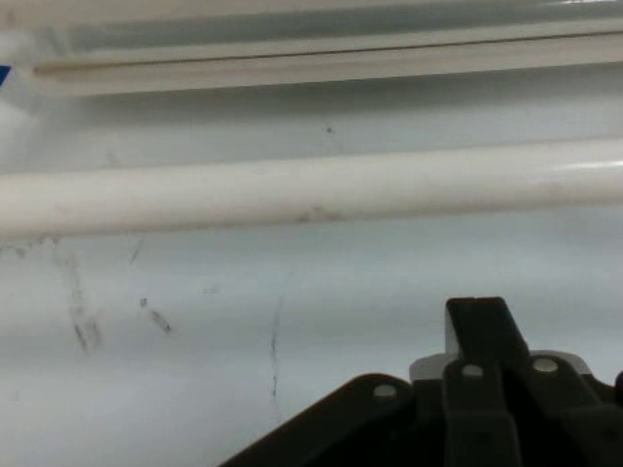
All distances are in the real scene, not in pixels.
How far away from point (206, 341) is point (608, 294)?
20.1cm

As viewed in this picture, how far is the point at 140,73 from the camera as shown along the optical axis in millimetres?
435

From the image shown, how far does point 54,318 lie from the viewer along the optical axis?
421mm

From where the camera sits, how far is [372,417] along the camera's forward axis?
0.133m

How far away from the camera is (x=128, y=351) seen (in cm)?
40.8

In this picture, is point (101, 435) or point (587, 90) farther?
point (587, 90)

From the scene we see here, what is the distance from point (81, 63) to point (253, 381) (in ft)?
0.618

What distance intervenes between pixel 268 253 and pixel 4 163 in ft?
0.555

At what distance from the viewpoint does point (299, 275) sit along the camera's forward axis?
1.382ft

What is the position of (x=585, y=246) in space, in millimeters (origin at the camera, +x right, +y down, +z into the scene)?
(141, 7, 415)

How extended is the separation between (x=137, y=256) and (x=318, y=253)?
0.096 metres

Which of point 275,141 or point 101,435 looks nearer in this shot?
point 101,435

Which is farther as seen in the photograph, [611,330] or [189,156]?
[189,156]

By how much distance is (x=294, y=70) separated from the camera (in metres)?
0.428

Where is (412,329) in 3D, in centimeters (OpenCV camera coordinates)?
(5.0, 4.7, 40.0)

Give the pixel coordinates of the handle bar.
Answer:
(343, 190)

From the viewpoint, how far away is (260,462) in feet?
0.403

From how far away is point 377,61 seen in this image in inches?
16.63
